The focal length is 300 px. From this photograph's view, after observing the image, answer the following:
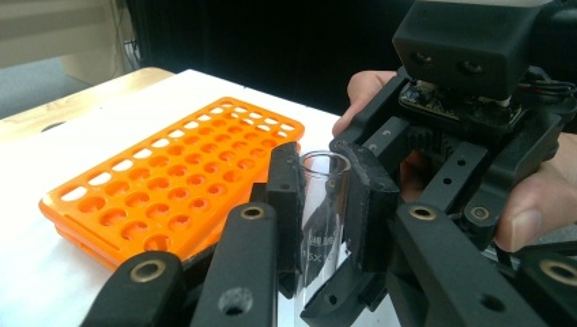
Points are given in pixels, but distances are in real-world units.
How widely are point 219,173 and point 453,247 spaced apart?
0.762 feet

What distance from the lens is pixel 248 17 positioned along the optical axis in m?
1.135

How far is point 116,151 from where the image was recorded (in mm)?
353

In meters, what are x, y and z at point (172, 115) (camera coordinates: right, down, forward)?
(-0.170, -0.071, 0.431)

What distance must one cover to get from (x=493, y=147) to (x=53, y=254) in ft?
1.021

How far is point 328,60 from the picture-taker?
104.5 centimetres

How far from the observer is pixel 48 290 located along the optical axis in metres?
0.218

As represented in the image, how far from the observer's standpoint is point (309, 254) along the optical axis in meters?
0.091

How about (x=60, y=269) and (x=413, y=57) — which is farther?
(x=60, y=269)

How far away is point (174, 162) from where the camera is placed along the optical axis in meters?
0.275

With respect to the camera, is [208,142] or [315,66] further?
[315,66]

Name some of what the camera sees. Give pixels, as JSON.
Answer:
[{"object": "clear glass test tube", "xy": [323, 205]}]

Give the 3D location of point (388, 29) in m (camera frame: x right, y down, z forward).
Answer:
(0.307, -0.411, 0.899)

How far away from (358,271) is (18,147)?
41.9 centimetres

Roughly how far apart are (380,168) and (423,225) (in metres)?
0.026

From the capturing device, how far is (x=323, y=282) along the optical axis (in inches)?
3.46

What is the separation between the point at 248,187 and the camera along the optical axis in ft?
0.882

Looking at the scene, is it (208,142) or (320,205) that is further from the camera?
(208,142)
